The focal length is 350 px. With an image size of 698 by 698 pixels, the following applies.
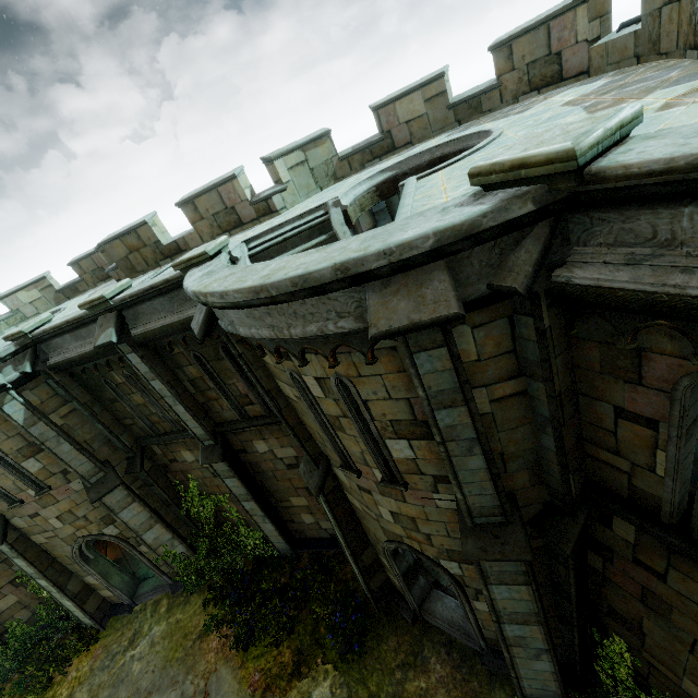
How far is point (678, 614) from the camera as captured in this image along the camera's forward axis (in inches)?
197

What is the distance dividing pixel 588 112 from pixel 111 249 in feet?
44.4

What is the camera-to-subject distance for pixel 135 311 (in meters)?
8.54

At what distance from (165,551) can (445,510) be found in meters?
11.3

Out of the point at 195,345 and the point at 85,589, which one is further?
the point at 85,589

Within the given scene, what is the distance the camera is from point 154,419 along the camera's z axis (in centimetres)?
1126

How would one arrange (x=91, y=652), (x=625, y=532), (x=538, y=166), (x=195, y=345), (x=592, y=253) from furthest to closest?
(x=91, y=652), (x=195, y=345), (x=625, y=532), (x=592, y=253), (x=538, y=166)

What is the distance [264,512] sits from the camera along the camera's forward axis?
11.7m

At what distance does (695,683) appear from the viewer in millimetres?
5430

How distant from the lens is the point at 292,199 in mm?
10453

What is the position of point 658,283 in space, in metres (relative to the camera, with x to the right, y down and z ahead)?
(2.36, -0.50, 2.67)

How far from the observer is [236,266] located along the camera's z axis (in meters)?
5.42

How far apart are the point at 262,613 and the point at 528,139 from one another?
14101 mm

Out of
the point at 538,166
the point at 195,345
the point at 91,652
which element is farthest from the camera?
the point at 91,652

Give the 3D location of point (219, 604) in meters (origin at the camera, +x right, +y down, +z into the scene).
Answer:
(-4.41, 8.73, 11.91)

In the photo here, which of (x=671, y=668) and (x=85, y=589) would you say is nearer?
(x=671, y=668)

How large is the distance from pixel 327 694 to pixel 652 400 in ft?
35.4

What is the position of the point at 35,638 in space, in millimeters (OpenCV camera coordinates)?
(-12269, 11330, 13656)

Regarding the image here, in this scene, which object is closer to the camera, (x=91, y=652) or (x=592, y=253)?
(x=592, y=253)

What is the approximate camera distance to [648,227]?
8.76 ft

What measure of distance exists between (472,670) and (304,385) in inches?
347

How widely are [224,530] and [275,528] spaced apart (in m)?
2.88

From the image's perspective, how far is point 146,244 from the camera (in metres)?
11.6
